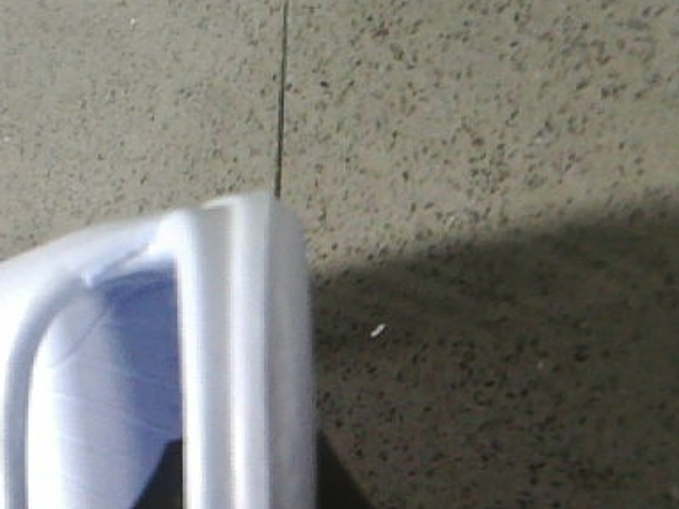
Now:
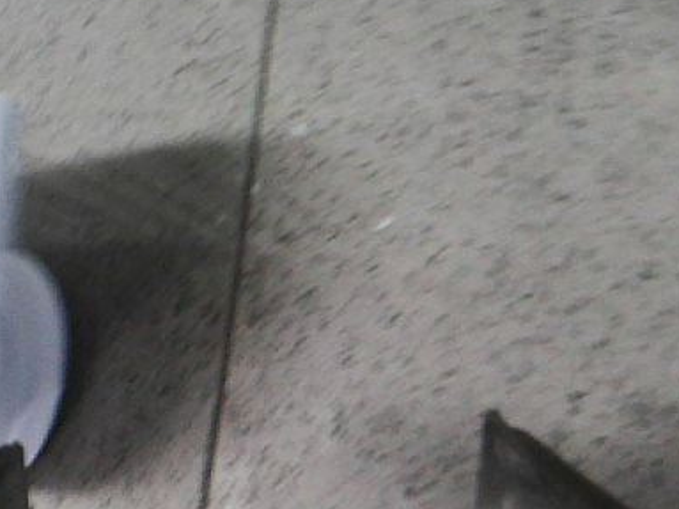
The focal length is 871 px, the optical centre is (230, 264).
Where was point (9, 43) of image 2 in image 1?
[86, 203]
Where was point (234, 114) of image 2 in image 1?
hidden
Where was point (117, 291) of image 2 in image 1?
hidden
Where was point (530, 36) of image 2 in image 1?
[477, 161]
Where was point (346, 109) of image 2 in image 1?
[343, 235]
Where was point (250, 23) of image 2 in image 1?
[264, 170]
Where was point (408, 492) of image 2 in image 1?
out of view
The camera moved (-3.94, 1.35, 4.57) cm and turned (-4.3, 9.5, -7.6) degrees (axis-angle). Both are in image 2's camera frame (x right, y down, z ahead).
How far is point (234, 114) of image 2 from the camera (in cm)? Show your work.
In image 1: hidden, so can't triangulate
Depth ≈ 25.5 cm
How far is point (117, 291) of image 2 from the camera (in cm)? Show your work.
In image 1: hidden, so can't triangulate
Depth ≈ 25.9 cm
